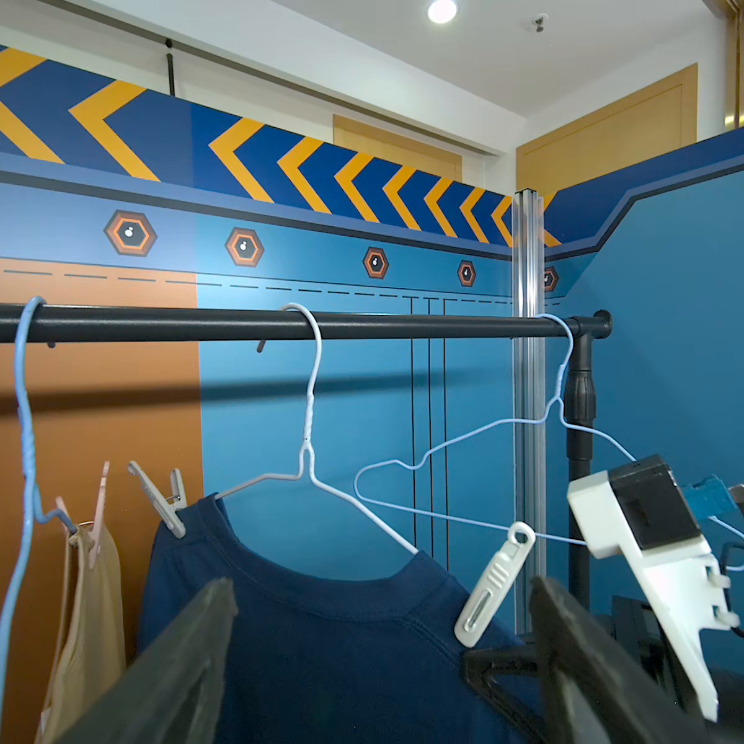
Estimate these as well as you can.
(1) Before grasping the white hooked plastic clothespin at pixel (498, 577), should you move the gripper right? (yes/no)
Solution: yes
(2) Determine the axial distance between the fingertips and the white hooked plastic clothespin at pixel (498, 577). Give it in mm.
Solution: roughly 95 mm
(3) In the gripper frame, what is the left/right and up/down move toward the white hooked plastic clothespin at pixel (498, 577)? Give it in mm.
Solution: right: 64 mm, then down: 116 mm
